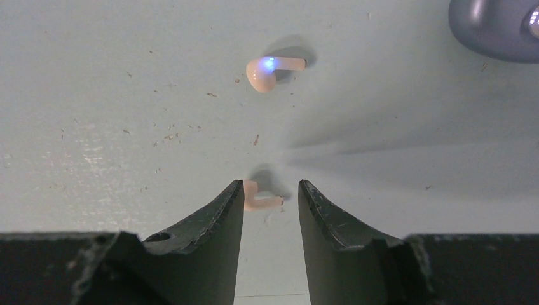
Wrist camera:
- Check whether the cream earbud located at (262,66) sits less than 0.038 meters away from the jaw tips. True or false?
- False
